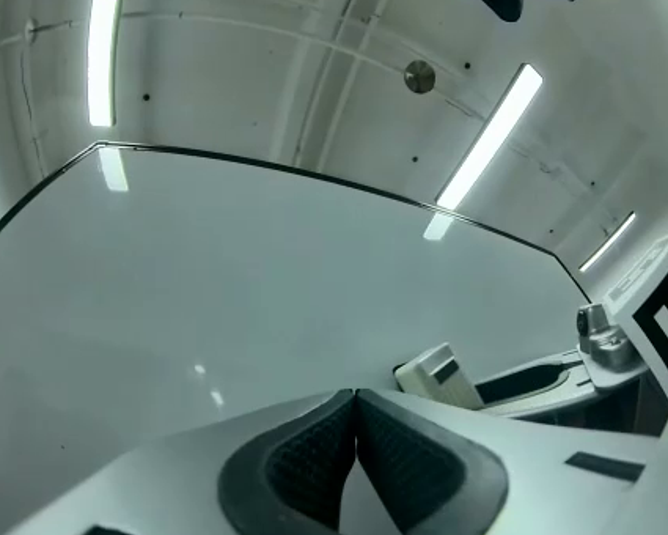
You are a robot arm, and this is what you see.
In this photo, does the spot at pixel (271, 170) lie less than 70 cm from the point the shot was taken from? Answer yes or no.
yes
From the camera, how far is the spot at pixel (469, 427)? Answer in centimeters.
6.3
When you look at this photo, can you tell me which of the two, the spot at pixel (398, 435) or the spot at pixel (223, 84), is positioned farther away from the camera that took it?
spot at pixel (223, 84)
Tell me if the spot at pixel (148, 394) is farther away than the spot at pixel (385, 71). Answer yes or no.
no
